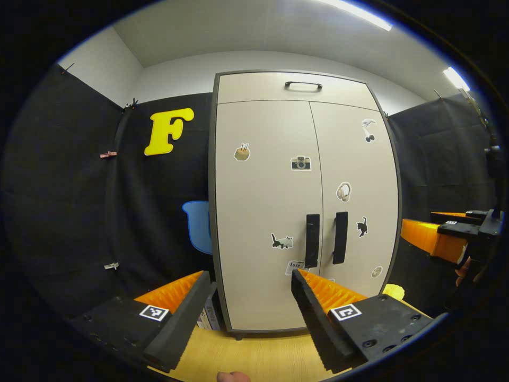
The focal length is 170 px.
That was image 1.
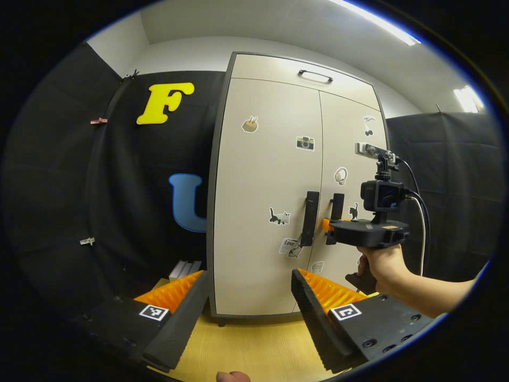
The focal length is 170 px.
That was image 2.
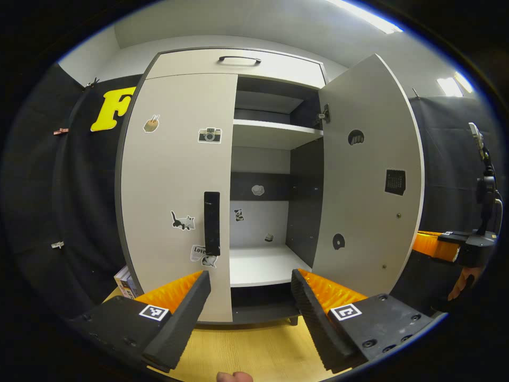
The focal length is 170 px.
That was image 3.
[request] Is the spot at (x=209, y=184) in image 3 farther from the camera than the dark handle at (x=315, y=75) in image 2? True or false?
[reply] False.
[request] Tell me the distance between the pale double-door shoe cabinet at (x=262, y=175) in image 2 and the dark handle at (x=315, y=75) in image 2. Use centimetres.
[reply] 42.7 centimetres.
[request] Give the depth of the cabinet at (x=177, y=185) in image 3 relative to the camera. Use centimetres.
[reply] 33.5 centimetres.
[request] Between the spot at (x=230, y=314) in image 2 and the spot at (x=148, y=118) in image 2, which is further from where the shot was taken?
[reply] The spot at (x=148, y=118) in image 2.
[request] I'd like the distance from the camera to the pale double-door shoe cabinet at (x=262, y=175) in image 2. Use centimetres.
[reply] 39.6 centimetres.
